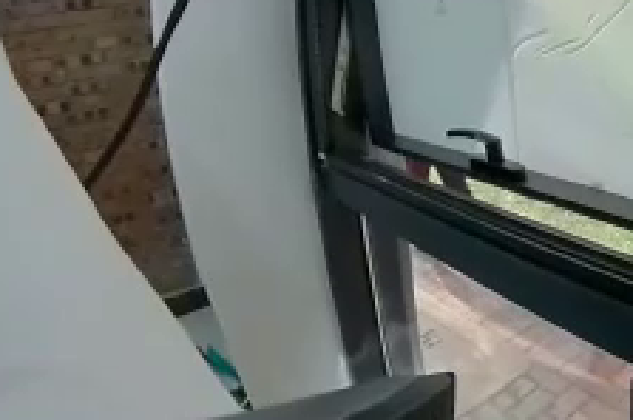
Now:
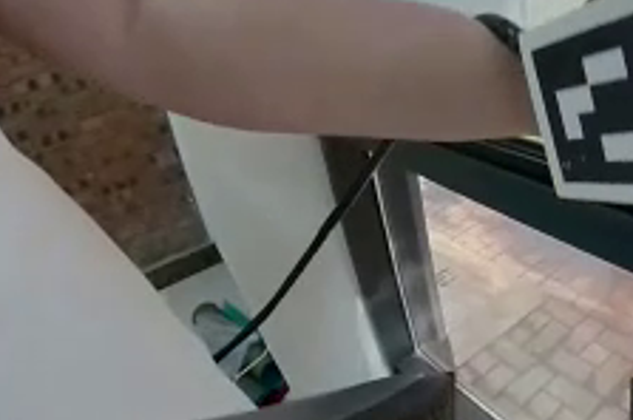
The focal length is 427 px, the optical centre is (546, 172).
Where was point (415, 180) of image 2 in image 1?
[403, 242]
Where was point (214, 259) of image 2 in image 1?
[202, 302]
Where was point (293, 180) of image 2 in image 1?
[288, 227]
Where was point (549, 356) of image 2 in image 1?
out of view
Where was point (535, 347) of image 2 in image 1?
[518, 415]
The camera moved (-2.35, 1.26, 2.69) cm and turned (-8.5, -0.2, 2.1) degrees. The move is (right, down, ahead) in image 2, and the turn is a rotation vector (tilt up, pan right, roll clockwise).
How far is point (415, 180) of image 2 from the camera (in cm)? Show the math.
Match in image 1: (403, 242)
Lens distortion: small
Corrected for the turn = (403, 242) rotated by (8.5, 0.2, -2.1) degrees = (408, 183)
Shift in x = 408 - 415 = -7 px, too small to triangulate
Depth ≈ 101.4 cm
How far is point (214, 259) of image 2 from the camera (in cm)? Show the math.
Match in image 1: (202, 302)
Lens distortion: too large to triangulate
Depth ≈ 167.5 cm
